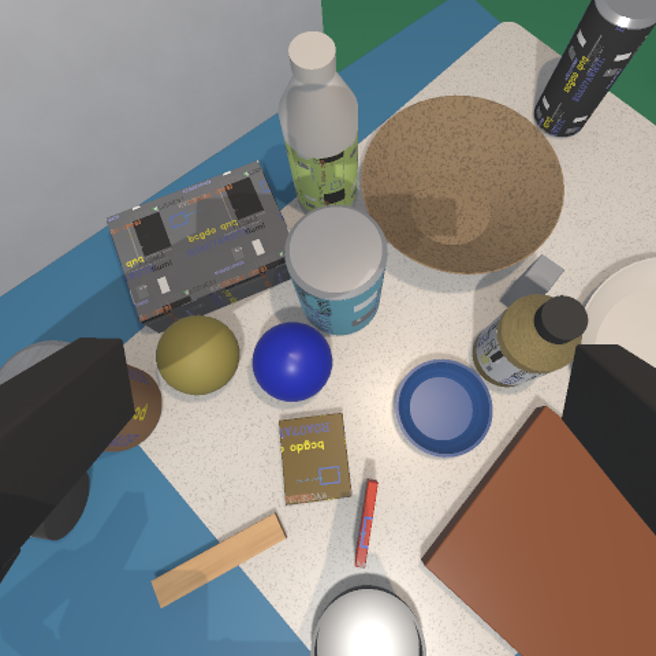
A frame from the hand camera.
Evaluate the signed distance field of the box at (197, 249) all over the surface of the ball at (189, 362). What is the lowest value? 11 mm
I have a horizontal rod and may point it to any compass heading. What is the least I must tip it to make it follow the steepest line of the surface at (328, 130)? 64 deg
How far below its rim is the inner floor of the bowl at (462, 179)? 49 mm
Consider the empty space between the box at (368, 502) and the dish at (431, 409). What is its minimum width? 42 mm
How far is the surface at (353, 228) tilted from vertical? 90 deg
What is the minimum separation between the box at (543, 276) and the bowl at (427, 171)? 6 mm
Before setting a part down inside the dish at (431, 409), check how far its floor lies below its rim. 12 mm
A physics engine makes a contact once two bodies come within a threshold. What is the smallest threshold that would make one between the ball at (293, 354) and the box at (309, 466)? 17 mm
